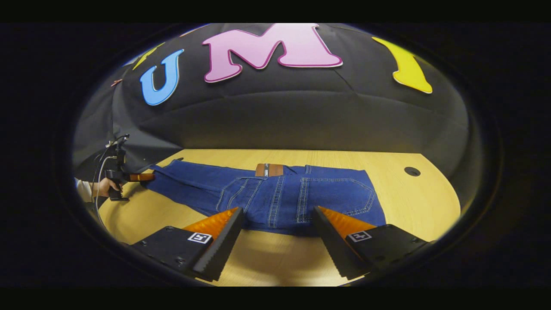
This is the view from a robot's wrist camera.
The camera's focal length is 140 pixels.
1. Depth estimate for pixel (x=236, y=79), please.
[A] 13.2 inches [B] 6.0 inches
A
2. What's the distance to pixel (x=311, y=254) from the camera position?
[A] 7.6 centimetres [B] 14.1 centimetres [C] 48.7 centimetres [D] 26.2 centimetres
B
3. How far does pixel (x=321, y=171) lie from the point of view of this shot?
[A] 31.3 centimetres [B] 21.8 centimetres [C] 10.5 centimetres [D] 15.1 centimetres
A
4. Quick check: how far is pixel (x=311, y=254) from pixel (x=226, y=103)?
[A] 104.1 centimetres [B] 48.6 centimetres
B
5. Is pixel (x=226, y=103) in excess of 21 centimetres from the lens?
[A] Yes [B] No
A
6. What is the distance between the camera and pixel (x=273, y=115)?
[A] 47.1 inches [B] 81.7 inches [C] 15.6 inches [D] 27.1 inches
C
